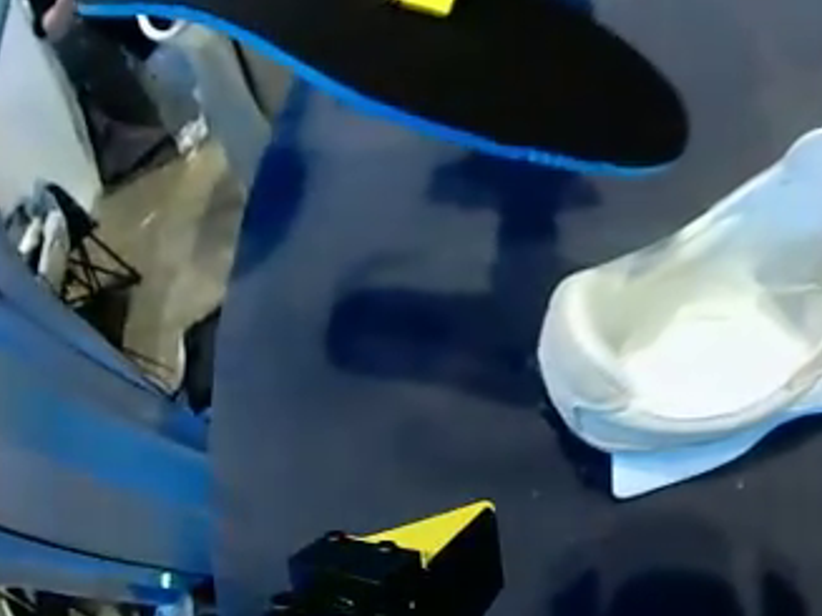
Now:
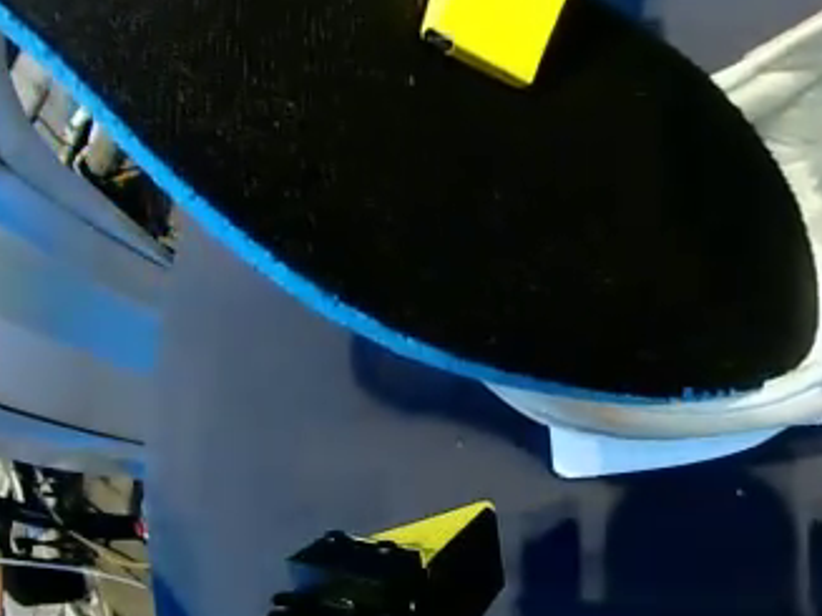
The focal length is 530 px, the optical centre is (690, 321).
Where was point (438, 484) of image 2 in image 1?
[521, 525]
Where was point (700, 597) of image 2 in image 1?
[730, 563]
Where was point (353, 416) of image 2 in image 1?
[437, 489]
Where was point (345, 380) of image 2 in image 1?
[425, 463]
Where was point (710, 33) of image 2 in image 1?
hidden
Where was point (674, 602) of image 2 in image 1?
[713, 570]
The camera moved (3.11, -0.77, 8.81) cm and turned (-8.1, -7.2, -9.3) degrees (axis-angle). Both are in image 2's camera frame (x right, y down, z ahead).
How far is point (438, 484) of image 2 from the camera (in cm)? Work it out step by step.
Same point in image 1: (521, 525)
Lens distortion: too large to triangulate
Depth by eye: about 18.5 cm
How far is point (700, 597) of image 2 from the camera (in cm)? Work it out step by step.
Same point in image 1: (730, 563)
Lens distortion: too large to triangulate
Depth by eye: about 17.2 cm
